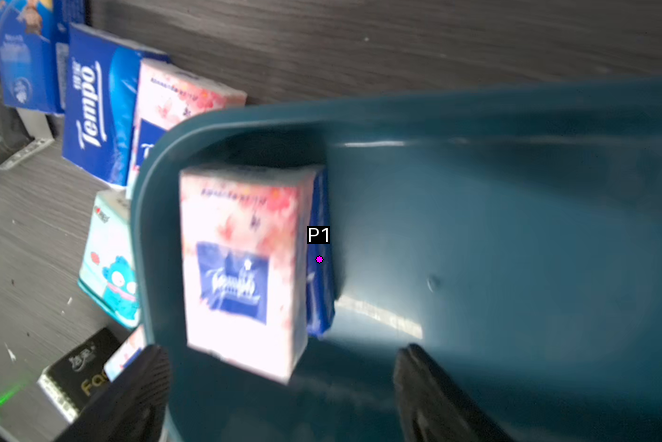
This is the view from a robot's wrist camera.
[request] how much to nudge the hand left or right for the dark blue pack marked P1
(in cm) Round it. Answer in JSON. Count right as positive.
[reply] {"right_cm": 1}
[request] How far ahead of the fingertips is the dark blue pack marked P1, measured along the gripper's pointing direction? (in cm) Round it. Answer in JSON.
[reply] {"value_cm": 5}
